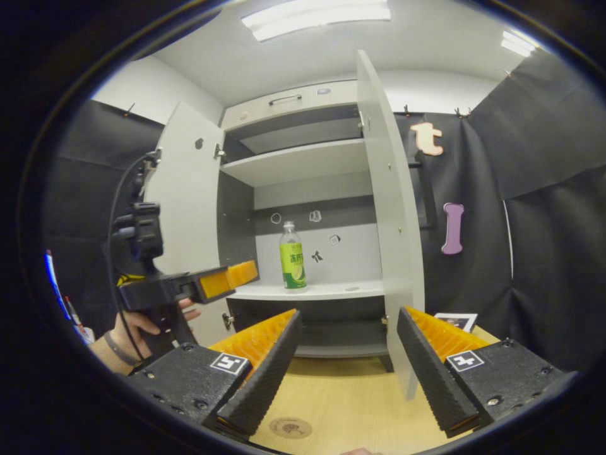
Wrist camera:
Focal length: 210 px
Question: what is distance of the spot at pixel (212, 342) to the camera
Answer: About 45.2 cm.

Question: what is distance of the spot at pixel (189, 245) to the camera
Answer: About 46.6 cm.

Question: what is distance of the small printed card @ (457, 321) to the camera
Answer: About 48.7 cm.

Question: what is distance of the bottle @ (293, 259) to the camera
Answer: About 52.5 cm.

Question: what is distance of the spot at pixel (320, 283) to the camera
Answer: About 75.7 cm.

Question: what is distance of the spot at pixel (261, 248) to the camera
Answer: About 84.5 cm.

